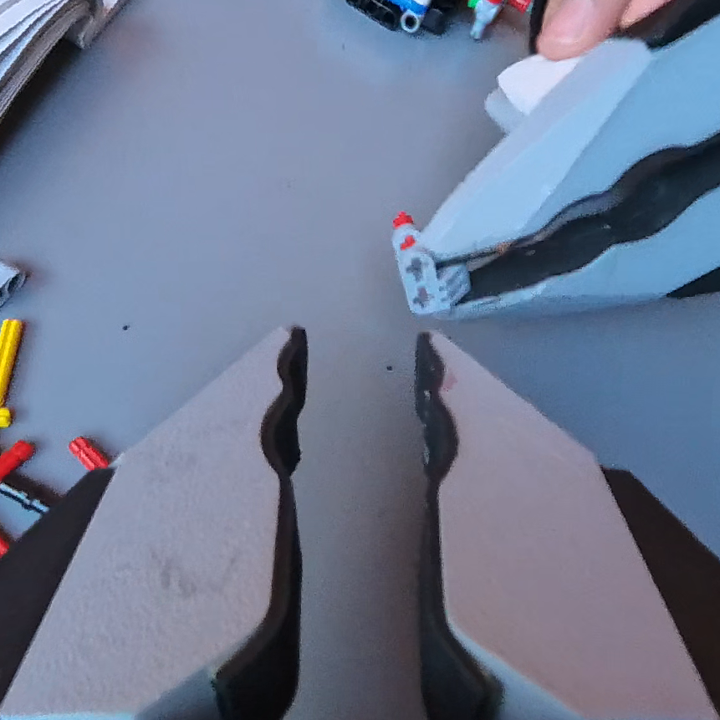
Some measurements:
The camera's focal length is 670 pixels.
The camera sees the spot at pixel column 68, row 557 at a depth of 8.0 cm.
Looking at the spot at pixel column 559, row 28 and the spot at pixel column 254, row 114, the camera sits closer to the spot at pixel column 559, row 28.
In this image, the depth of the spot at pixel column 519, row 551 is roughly 8.0 cm.
